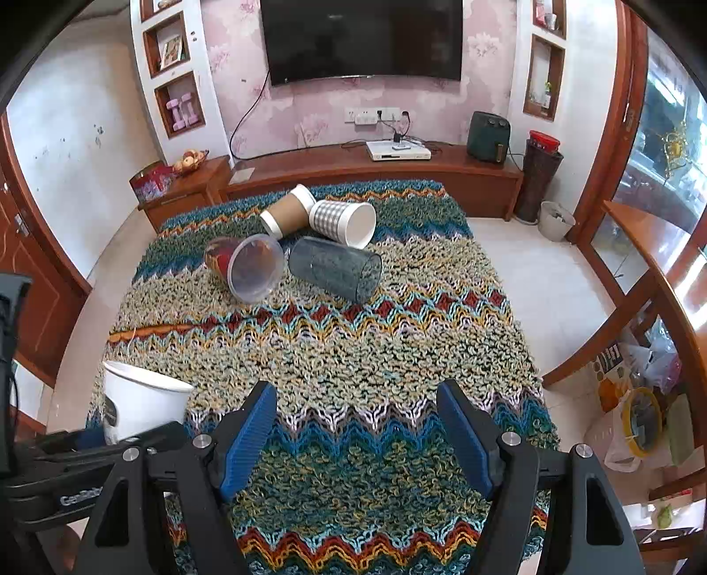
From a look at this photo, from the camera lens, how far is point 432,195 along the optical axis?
498mm

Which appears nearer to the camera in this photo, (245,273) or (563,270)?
(245,273)

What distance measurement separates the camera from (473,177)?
4.180ft

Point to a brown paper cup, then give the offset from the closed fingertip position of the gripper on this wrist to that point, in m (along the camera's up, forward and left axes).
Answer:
(287, 212), offset (0.191, 0.267, 0.110)

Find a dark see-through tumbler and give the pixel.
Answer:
(336, 271)

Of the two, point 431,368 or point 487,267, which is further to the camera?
point 487,267

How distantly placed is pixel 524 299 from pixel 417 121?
3.970 ft

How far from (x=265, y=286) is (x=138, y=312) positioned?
0.837ft

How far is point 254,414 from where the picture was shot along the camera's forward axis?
0.305 feet

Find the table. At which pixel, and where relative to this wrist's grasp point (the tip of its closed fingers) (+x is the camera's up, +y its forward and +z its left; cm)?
(353, 376), offset (-3.3, 16.0, 0.5)

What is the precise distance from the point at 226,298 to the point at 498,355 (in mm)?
373

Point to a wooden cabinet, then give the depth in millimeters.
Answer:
[353, 170], 1229 millimeters

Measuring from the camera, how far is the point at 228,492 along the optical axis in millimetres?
61

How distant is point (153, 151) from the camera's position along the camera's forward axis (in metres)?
1.979

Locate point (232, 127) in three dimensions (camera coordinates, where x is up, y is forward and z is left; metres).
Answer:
(1.131, 1.256, 0.764)

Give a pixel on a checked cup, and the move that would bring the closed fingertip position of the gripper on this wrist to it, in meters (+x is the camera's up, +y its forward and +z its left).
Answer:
(342, 221), offset (0.161, 0.232, 0.022)

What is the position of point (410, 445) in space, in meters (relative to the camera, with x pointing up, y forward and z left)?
(-0.131, 0.242, -0.052)

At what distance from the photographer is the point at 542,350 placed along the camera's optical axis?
1005 millimetres

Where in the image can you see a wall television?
(360, 40)

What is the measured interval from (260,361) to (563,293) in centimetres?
152.6

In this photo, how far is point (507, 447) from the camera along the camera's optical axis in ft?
0.231

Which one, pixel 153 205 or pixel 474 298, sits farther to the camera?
pixel 153 205

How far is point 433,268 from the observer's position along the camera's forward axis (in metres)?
0.375
